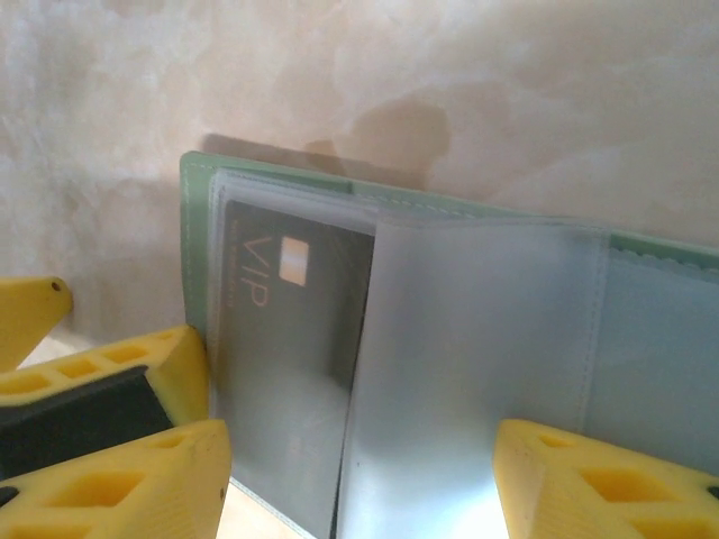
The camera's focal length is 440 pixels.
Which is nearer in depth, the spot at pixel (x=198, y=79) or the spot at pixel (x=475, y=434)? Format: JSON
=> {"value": "spot at pixel (x=475, y=434)"}
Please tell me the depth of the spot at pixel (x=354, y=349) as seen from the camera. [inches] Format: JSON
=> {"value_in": 4.0}
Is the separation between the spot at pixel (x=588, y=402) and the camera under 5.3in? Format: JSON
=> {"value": true}
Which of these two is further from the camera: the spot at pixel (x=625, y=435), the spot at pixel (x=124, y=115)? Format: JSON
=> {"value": "spot at pixel (x=124, y=115)"}
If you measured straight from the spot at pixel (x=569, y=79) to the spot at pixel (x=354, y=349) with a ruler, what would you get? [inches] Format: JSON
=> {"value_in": 2.8}
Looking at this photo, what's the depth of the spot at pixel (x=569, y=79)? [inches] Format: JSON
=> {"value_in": 3.2}
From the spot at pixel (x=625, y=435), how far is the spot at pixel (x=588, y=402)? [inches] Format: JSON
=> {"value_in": 0.3}
